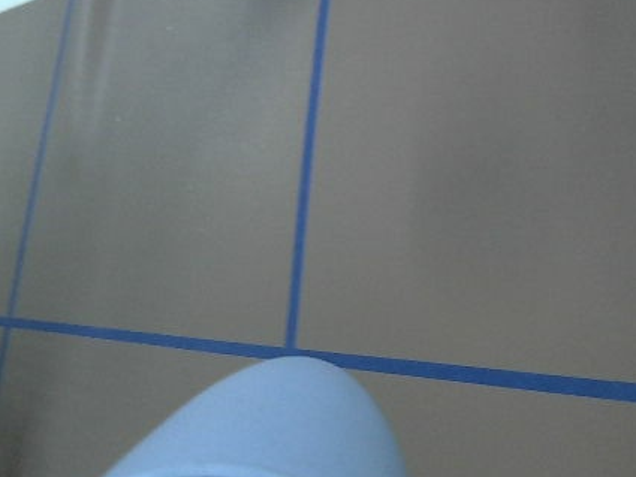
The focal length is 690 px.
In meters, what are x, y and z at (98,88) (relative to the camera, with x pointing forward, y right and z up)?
(0.721, -0.227, 0.155)

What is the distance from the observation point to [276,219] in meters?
0.54

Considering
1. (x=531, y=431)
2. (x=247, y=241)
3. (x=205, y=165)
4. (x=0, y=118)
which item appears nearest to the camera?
(x=531, y=431)

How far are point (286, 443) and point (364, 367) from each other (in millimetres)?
335

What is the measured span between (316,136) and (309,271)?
4.10 inches

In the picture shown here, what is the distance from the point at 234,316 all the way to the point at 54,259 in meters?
0.26

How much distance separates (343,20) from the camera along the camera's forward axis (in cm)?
53.3

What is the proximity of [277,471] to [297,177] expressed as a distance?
419 millimetres

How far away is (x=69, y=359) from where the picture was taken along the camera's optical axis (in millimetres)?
657

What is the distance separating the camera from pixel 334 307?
485mm

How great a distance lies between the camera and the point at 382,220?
0.47m

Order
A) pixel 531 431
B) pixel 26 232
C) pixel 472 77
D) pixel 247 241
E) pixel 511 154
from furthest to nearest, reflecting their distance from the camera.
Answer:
pixel 26 232 > pixel 247 241 > pixel 472 77 > pixel 511 154 > pixel 531 431

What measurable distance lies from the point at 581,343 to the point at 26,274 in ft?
1.86

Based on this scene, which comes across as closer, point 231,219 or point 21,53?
point 231,219

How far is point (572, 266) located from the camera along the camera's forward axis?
39.0 cm

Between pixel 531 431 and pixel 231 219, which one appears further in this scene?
pixel 231 219

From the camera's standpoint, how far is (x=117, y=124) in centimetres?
68.8

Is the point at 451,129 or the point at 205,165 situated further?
the point at 205,165

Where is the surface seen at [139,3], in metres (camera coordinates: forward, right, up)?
(0.708, -0.182, 0.241)

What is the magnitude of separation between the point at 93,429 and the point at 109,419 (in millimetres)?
23

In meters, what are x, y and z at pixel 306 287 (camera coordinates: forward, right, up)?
(0.505, -0.008, -0.036)

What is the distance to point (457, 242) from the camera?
437 mm

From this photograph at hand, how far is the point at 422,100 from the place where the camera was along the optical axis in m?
0.47
